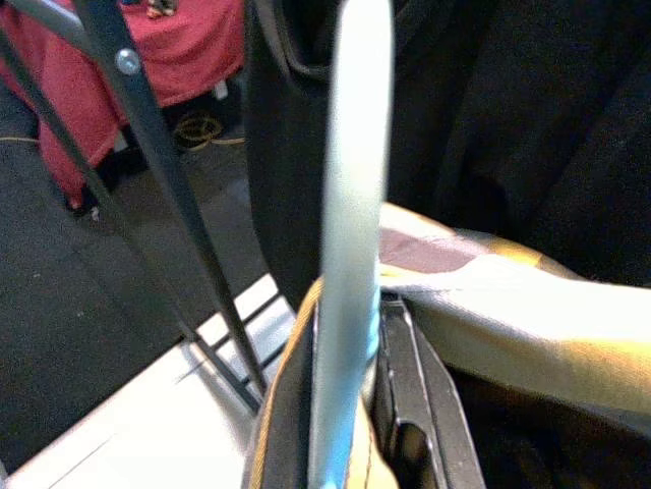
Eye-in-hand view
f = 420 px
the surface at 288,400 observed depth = 70 millimetres
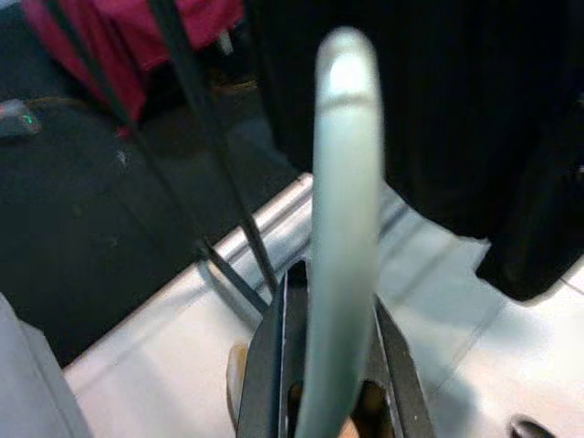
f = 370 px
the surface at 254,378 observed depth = 69 millimetres
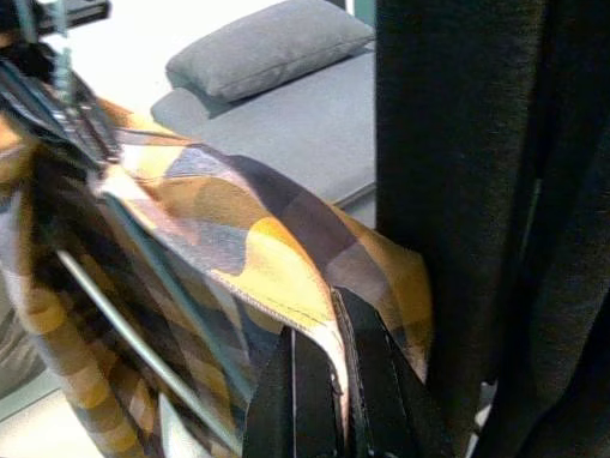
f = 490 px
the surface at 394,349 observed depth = 82 millimetres
